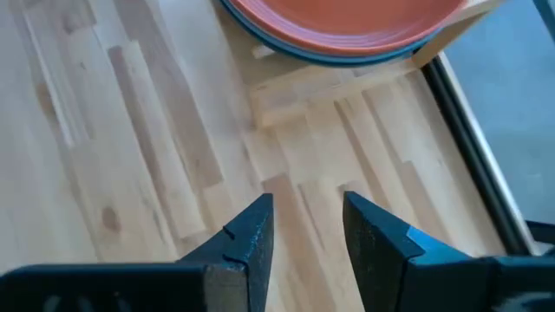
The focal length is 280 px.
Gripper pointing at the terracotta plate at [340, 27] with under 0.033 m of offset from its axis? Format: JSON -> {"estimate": false}
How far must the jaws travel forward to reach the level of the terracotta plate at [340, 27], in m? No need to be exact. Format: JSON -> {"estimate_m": 0.11}
